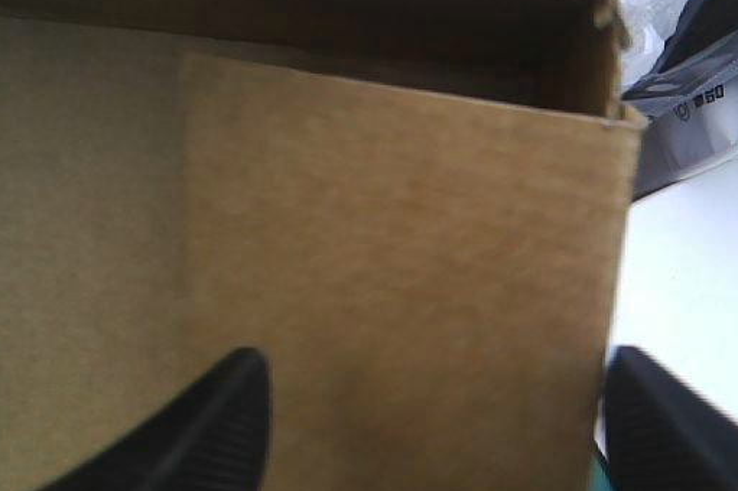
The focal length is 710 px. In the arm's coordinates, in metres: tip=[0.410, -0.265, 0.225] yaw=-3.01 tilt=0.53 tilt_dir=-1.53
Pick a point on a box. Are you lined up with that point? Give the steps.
Box: pixel (344, 161)
Where the gripper would land: (430, 396)
Offset right in the picture ≈ -0.016 m
Offset up in the picture ≈ 0.040 m
Picture right, in the arm's axes = (cos(yaw), sin(yaw)) = (cos(-3.01), sin(-3.01)) = (-0.991, -0.131)
Picture up, in the arm's axes = (-sin(yaw), cos(yaw)) = (0.131, -0.991)
Move = offset right × picture right + offset up × picture up = -0.016 × (-0.991, -0.131) + 0.040 × (0.131, -0.991) = (0.021, -0.038) m
New position = tip + move = (0.410, -0.265) + (0.021, -0.038) = (0.431, -0.303) m
Distance to move = √(0.021² + (-0.038)²) = 0.043 m
Lined up (within 0.02 m)? 0.043 ≥ 0.02, so no
